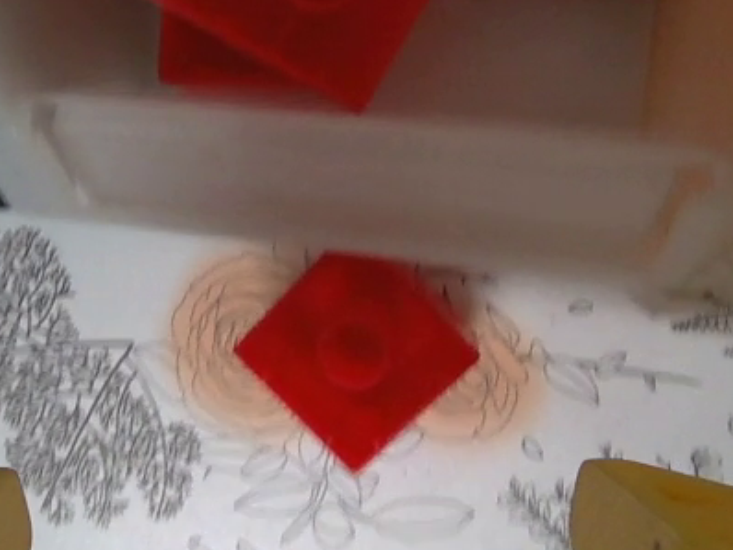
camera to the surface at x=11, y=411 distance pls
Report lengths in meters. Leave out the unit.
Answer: 0.163
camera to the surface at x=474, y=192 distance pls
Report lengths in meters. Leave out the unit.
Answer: 0.104
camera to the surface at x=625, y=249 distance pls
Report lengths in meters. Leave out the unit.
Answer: 0.106
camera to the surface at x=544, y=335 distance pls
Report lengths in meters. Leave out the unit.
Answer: 0.147
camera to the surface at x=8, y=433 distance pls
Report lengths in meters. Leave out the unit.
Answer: 0.164
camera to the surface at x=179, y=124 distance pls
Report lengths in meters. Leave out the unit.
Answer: 0.106
